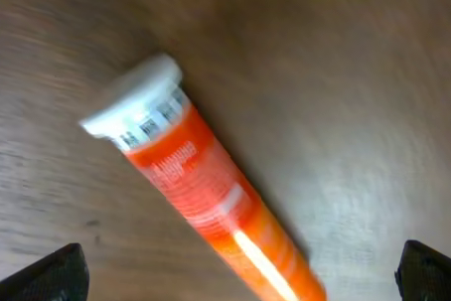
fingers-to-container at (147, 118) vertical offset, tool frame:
Up: 3.8 cm
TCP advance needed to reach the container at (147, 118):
1.7 cm
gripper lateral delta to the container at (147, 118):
Left: 2.8 cm
